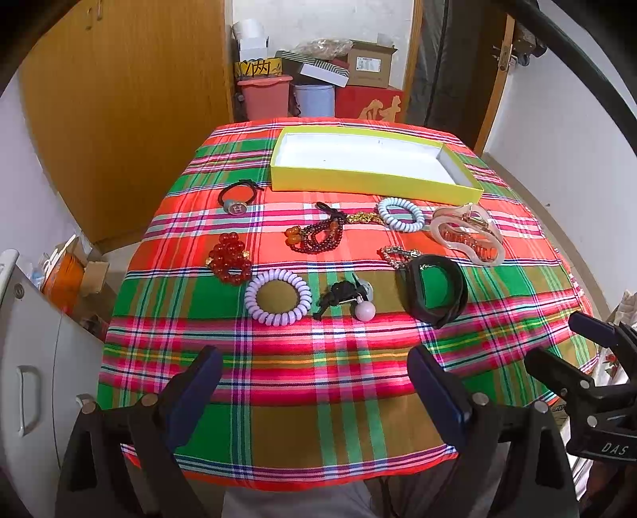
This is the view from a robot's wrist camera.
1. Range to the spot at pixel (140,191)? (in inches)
27.8 in.
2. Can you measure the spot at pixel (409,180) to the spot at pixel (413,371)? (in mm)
236 mm.
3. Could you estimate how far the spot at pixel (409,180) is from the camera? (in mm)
262 mm.
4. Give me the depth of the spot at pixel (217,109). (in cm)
59.1 cm.
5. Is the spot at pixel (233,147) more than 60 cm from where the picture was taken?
Nope.
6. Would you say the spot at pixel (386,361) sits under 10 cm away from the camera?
Nope.
